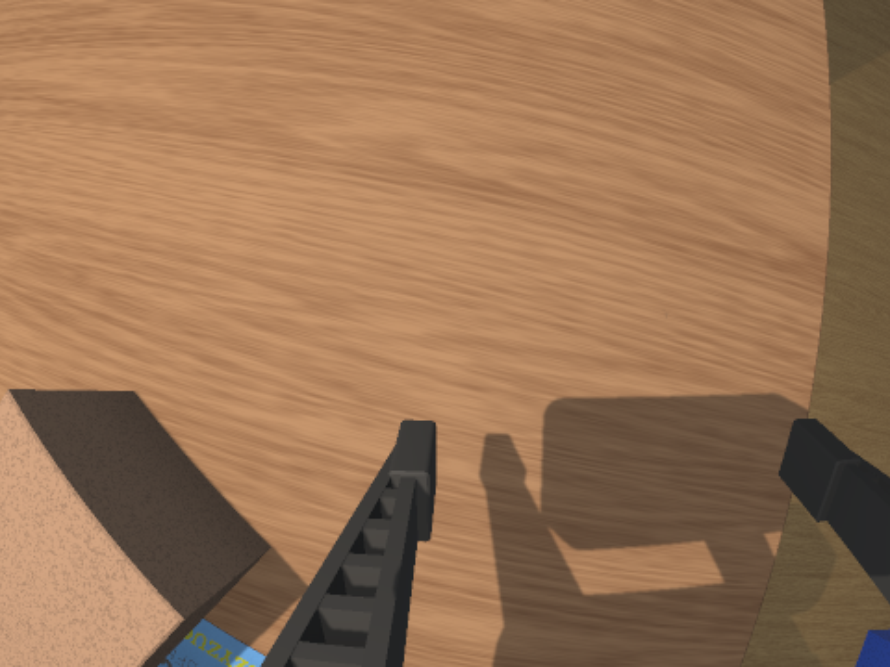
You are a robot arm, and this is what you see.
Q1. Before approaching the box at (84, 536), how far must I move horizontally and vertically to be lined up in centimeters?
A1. Left by 13.2 centimetres, down by 1.9 centimetres.

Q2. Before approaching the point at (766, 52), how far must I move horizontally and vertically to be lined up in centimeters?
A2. Right by 9.8 centimetres, up by 11.6 centimetres.

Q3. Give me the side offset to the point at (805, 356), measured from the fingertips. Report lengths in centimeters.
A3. Right by 9.6 centimetres.

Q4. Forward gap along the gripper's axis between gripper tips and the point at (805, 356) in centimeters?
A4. Around 7.5 centimetres.

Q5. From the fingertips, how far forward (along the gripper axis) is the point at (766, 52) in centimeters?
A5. Around 13.0 centimetres.

